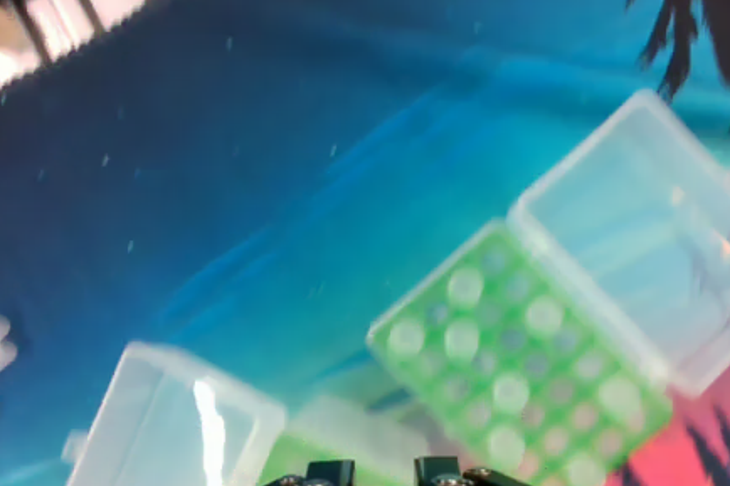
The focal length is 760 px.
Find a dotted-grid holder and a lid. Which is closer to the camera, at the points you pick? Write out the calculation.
Dotted-grid holder: pixel (530, 389), depth: about 35.2 cm
Lid: pixel (640, 221), depth: about 48.4 cm
Compare the depths: 35.2 < 48.4
Answer: dotted-grid holder
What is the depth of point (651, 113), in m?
0.479
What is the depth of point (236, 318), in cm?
49.6
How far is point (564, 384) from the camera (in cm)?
35.3
